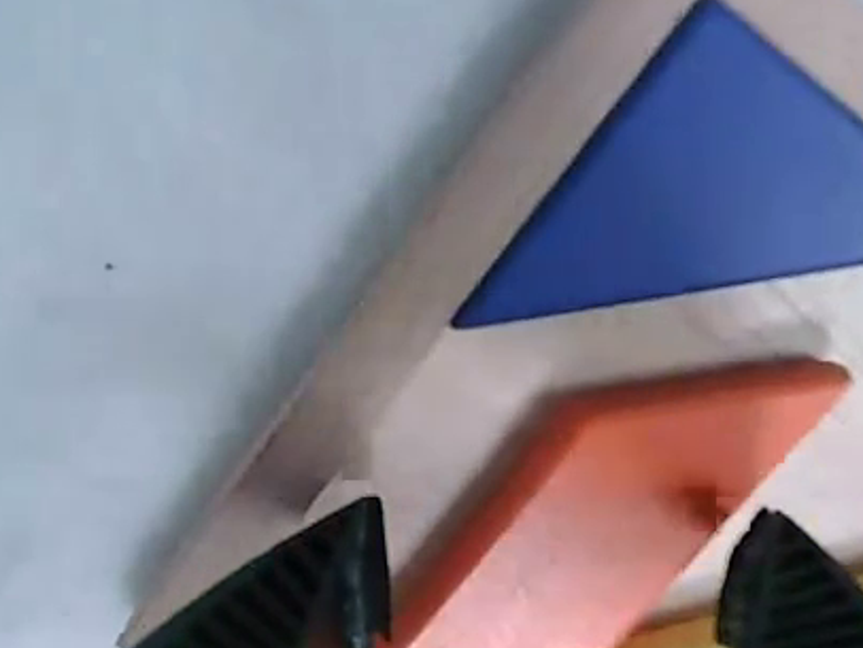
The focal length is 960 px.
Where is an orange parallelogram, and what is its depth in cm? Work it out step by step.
Position in the image: (615, 510)
Endpoints: (521, 447), (670, 583)
Apparent span = √((670 − 521)² + (583 − 447)²) = 202 px
Physical span ≈ 3.0 cm
Depth = focal length × physical span / apparent span = 960 × 3.0 / 202 = 14.3 cm
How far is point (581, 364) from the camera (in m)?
0.134
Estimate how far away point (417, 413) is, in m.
0.135
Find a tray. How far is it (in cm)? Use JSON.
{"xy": [434, 309], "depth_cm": 12.5}
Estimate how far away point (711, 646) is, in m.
0.144
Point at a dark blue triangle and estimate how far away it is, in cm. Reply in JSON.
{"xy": [717, 171], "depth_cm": 12.1}
